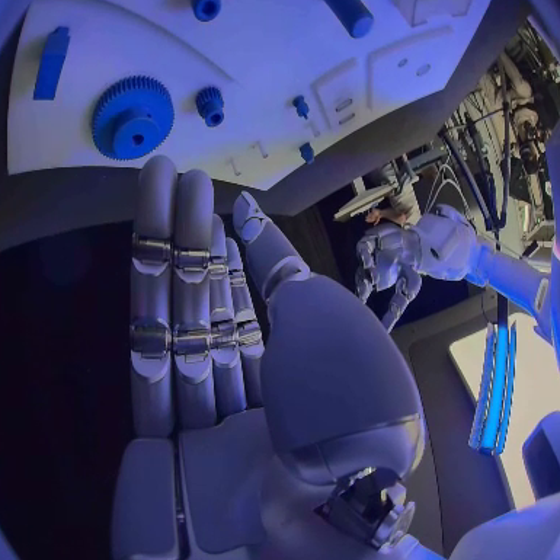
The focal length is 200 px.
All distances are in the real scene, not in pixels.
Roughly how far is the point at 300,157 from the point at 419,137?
0.44 meters

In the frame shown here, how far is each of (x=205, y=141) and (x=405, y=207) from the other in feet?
6.42

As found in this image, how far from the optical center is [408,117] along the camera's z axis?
1.011ft

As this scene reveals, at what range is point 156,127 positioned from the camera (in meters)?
0.11

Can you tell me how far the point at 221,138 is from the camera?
0.626ft

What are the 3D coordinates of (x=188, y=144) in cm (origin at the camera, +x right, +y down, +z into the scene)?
(-9.2, -11.1, 16.9)

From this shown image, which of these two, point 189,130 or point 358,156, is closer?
point 189,130

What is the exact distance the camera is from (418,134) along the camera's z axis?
42.3 centimetres

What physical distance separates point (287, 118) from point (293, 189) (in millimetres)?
297

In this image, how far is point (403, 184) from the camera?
1.30 m

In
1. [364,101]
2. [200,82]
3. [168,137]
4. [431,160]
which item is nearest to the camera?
[200,82]

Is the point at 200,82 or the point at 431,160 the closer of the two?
the point at 200,82

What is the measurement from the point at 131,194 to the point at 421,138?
735mm

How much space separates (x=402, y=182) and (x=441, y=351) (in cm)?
166.2

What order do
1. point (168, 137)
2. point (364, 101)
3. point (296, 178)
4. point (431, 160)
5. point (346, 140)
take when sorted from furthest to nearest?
1. point (431, 160)
2. point (296, 178)
3. point (346, 140)
4. point (364, 101)
5. point (168, 137)

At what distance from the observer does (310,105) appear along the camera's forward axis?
20.1cm

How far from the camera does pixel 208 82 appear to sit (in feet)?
0.39

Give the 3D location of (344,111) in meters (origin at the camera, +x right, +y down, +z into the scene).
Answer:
(0.086, -0.183, 0.221)

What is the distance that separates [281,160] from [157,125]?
0.23 meters

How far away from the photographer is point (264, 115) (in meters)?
0.19

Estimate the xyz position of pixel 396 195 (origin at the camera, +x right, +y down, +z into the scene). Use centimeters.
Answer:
(103.8, -61.5, 152.2)

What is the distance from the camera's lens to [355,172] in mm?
590

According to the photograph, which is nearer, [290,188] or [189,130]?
[189,130]
